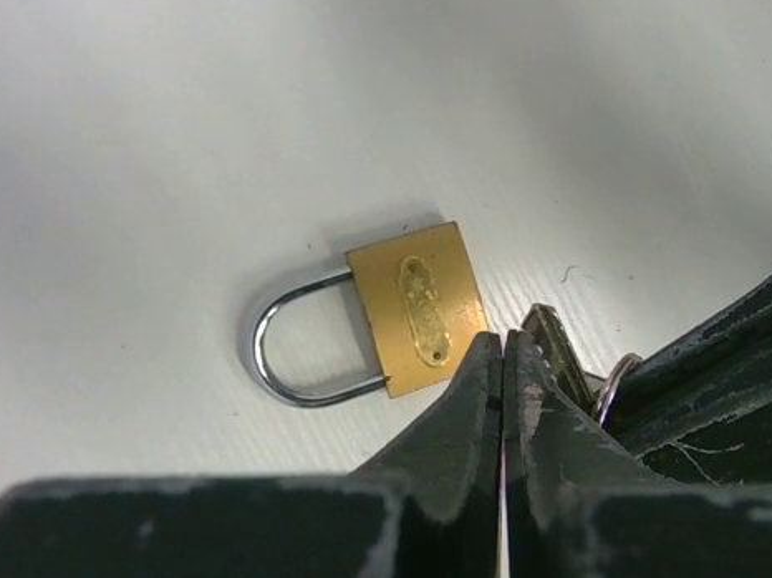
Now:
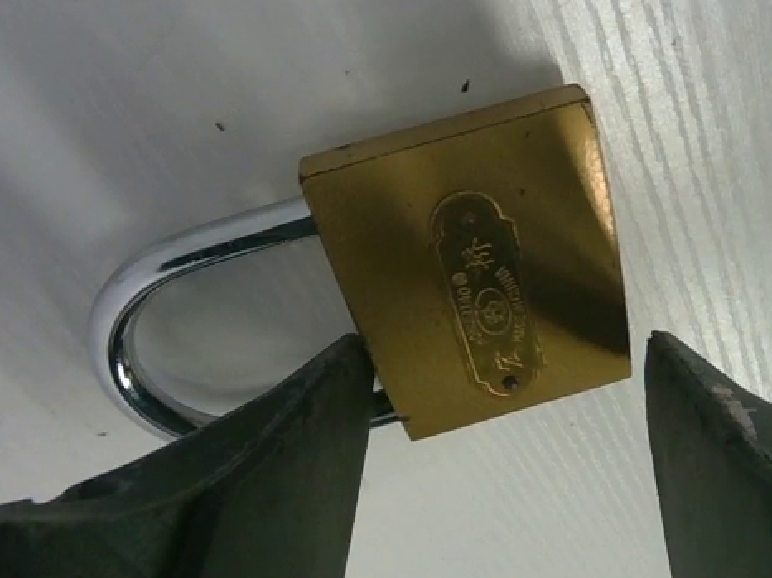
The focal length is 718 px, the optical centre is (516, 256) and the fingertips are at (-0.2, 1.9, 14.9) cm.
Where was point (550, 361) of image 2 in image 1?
[453, 343]
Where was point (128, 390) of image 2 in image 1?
[266, 378]
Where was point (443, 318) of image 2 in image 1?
[405, 319]
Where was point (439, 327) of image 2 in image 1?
[404, 325]
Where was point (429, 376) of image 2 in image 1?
[401, 354]
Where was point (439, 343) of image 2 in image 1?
[405, 335]
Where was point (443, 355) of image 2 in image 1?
[407, 341]
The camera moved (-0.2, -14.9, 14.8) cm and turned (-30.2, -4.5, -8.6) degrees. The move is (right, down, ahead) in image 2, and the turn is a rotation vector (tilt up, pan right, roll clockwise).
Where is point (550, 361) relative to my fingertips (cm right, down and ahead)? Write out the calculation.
Same point in image 1: (453, 343)
Lens distortion: small
With the camera's turn undone = (453, 343) rotated by (30.2, 4.5, 8.6) degrees = (525, -59)
Shift in y = -59 - 361 = -420 px
Pixels from centre = -59 - 256 = -315 px
Depth = (focal length × move down - pixels from centre × move ahead) / shift = (718 × (-14.9) - (-315) × 14.8) / (-420) = (-10698.2 - (-4662)) / (-420) = -6036.2 / (-420) = 14.4 cm
Right of the camera = (x - centre x) × depth / focal length = (550 - 516) × 14.4 / 718 = 0.7 cm
Down from the camera = (y - centre y) × depth / focal length = (361 - 256) × 14.4 / 718 = 2.1 cm
From the fingertips = (right, down, depth) - fingertips = (0.7, 2.1, 14.4) - (-0.2, 1.9, 14.9) = (0.9, 0.2, -0.5) cm
Between the fingers? yes
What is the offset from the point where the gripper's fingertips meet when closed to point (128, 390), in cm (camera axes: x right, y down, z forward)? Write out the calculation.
Same point in image 1: (266, 378)
Lens distortion: small
With the camera's turn undone = (266, 378) rotated by (30.2, 4.5, 8.6) degrees = (328, -48)
Shift in y = -48 - 390 = -438 px
Pixels from centre = -48 - 256 = -304 px
Depth = (focal length × move down - pixels from centre × move ahead) / shift = (718 × (-14.9) - (-304) × 14.8) / (-438) = (-10698.2 - (-4499.2)) / (-438) = -6199 / (-438) = 14.2 cm
Right of the camera = (x - centre x) × depth / focal length = (128 - 516) × 14.2 / 718 = -7.7 cm
Down from the camera = (y - centre y) × depth / focal length = (390 - 256) × 14.2 / 718 = 2.7 cm
From the fingertips = (right, down, depth) - fingertips = (-7.7, 2.7, 14.2) - (-0.2, 1.9, 14.9) = (-7.5, 0.8, -0.7) cm
Between the fingers? no
